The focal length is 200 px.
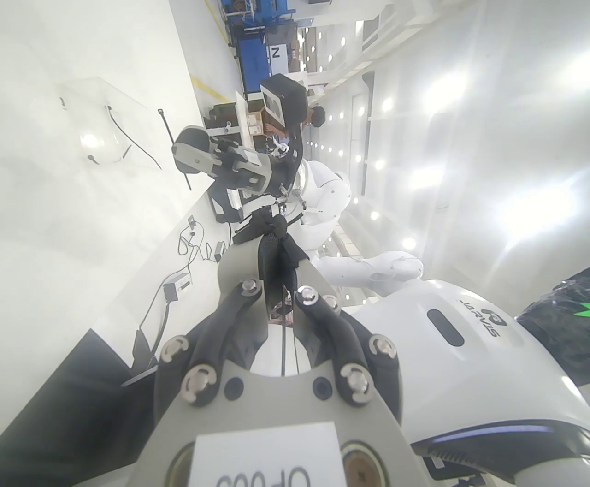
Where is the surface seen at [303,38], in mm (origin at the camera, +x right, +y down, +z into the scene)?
(517, -5218, 5267)

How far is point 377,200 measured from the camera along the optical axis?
5406 mm

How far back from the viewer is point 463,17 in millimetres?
3305

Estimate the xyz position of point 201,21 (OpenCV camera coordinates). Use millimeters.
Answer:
(-1222, -3279, 3059)

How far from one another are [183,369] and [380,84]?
255.26 inches

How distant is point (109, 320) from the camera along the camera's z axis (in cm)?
59.6

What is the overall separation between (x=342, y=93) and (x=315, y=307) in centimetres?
738.5

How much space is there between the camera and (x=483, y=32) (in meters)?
3.118

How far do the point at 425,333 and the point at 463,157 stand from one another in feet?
15.221

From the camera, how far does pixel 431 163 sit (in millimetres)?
4074

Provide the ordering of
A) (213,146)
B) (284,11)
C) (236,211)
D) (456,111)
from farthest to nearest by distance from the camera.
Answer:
1. (284,11)
2. (456,111)
3. (236,211)
4. (213,146)

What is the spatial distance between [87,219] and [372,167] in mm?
6097

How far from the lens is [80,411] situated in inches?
17.29

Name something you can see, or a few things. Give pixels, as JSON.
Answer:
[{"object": "thin black strap", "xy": [282, 323]}]

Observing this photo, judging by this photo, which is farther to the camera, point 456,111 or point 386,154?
point 386,154

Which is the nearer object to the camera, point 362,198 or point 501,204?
point 501,204

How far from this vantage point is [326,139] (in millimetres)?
6217

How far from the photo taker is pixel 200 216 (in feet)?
7.038
